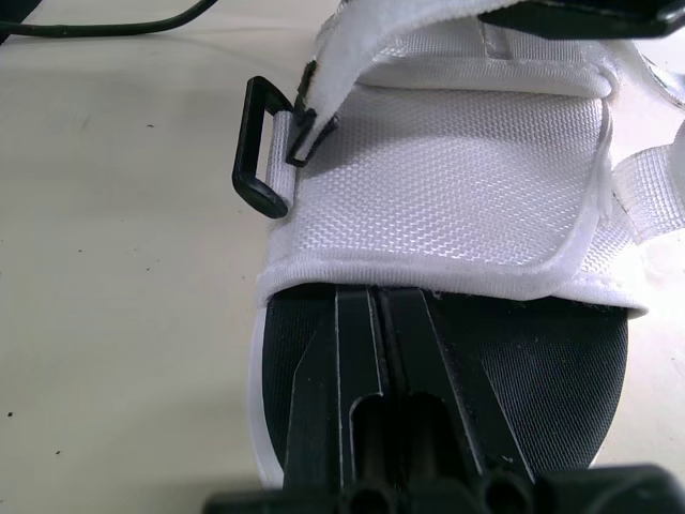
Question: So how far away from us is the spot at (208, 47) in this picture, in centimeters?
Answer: 22.2 cm

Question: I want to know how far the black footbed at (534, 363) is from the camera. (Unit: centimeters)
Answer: 9.3 cm

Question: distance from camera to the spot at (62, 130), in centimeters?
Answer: 16.5 cm

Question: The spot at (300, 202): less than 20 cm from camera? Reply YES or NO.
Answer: YES

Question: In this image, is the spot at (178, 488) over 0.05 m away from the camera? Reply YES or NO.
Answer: YES

